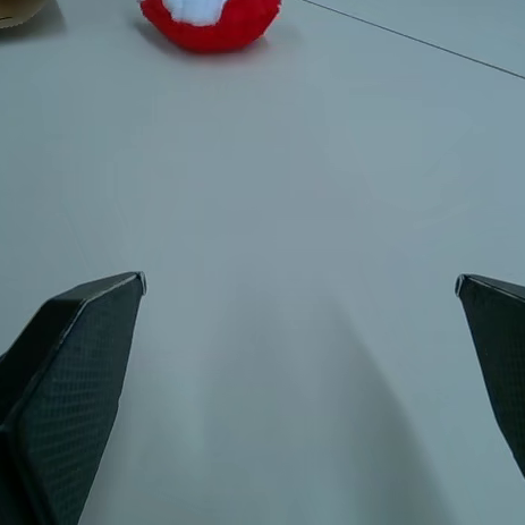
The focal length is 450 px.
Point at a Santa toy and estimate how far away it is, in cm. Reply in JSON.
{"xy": [204, 15], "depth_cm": 22.4}
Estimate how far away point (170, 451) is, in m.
0.111
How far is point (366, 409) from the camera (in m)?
0.125
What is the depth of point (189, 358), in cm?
12.8
